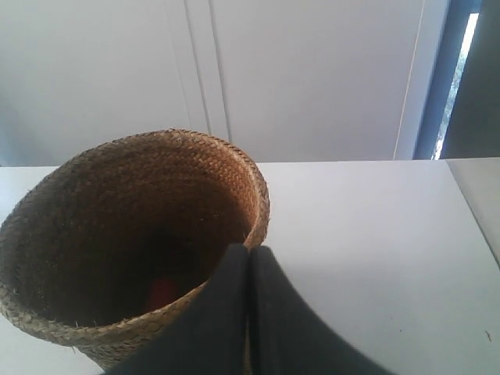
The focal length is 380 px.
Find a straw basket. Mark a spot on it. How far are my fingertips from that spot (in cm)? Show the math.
Where the fingertips would meet: pixel (247, 274), depth ≈ 12.0 cm
Straw basket: pixel (148, 203), depth ≈ 51.6 cm
Ahead = object depth - fingertip depth = 51.6 - 12.0 = 39.6 cm
Right of the fingertips ≈ -13.4 cm
Down from the fingertips ≈ 1.0 cm
Straight-line distance = sqrt(ahead^2 + right^2 + down^2) = sqrt(39.6^2 + (-13.4)^2 + 1.0^2) = 41.8 cm
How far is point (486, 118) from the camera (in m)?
0.961
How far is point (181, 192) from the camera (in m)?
0.513
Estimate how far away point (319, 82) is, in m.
1.097
